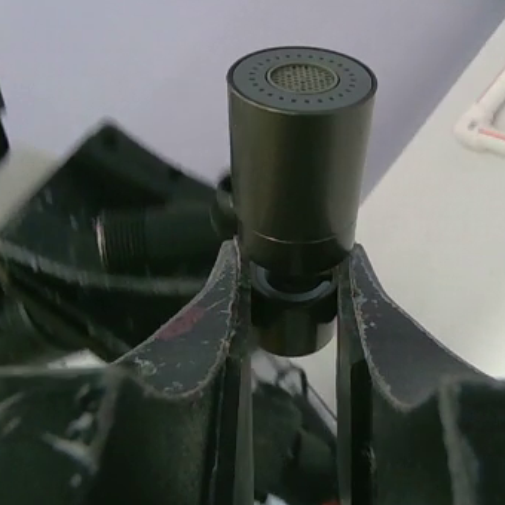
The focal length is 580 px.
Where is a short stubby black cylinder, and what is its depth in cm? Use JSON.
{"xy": [300, 101], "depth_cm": 10.3}
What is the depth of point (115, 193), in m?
0.240
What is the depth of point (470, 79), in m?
0.776
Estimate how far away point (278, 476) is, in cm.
48.7
